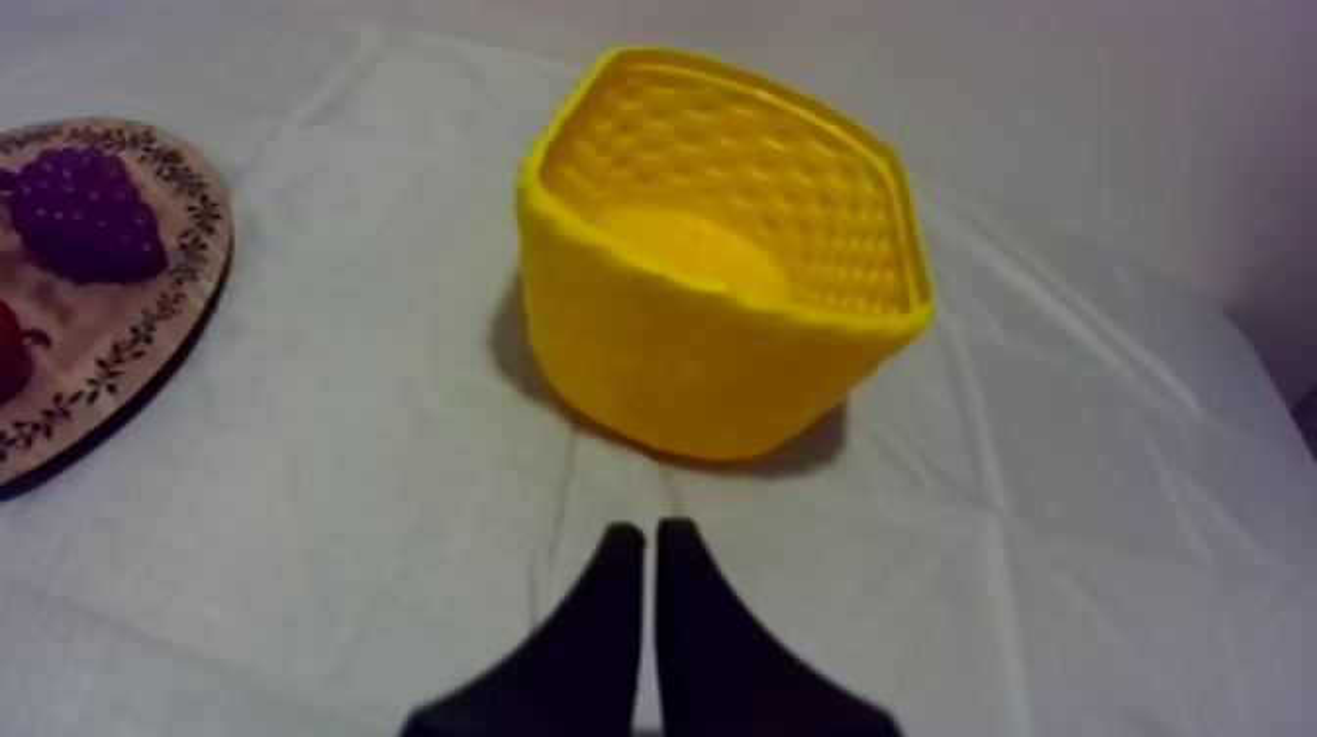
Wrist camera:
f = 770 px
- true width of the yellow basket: 158 mm
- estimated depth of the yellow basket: 267 mm
